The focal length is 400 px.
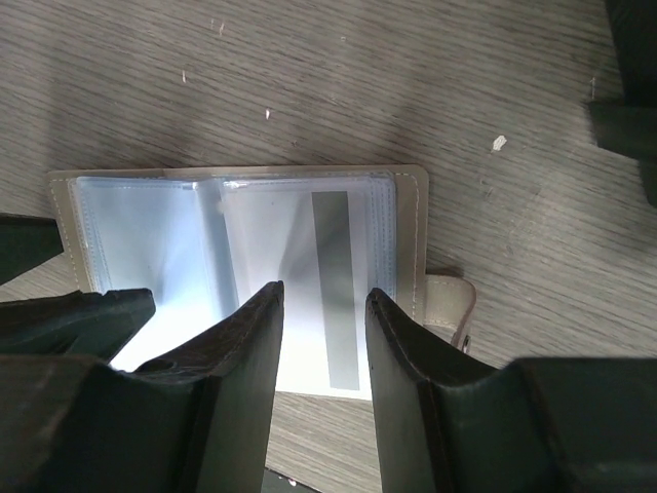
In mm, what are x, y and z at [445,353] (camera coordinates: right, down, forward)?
(24, 23, 84)

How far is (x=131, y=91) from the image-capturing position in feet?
0.505

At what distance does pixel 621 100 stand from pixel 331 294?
114mm

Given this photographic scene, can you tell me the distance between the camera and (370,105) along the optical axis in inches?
5.33

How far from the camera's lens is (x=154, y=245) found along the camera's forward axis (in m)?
0.164

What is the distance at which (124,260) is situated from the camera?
0.562 ft

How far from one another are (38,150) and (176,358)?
0.149 m

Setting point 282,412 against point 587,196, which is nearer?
point 587,196

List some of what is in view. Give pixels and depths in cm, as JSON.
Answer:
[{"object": "holder", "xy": [406, 247], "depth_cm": 14.7}]

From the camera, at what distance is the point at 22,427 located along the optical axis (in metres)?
0.031

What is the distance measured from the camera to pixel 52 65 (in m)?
0.158

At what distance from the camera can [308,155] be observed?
0.481 ft

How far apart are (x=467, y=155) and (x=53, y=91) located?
164 mm

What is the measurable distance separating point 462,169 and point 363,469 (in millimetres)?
151

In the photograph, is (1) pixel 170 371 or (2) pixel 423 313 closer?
(1) pixel 170 371

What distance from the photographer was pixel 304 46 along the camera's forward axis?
13.4 centimetres

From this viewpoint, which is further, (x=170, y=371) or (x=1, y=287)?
(x=1, y=287)

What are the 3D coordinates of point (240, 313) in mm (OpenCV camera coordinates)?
(-25, 19, 113)
